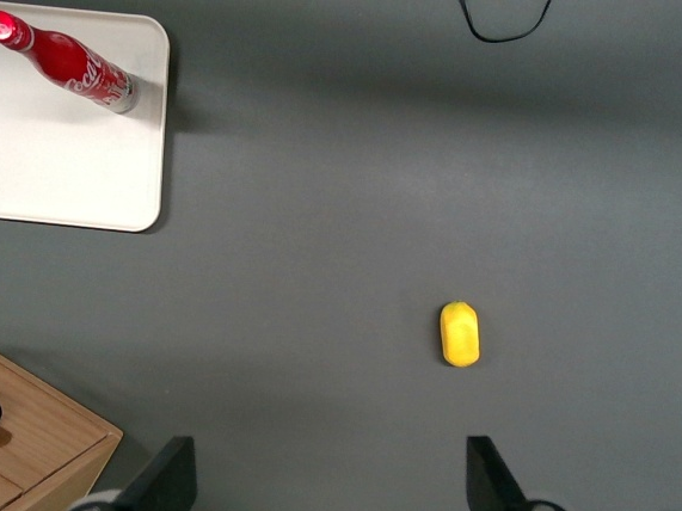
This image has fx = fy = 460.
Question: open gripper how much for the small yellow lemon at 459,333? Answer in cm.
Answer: Roughly 4.8 cm.

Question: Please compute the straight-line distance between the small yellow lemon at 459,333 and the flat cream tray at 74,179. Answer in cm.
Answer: Best guess: 53.2 cm.

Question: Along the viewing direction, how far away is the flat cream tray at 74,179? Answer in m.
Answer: Its depth is about 0.595 m.

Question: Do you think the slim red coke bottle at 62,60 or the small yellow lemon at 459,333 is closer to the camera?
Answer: the slim red coke bottle

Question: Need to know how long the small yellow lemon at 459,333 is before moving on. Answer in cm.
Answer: Looks like 8.2 cm.

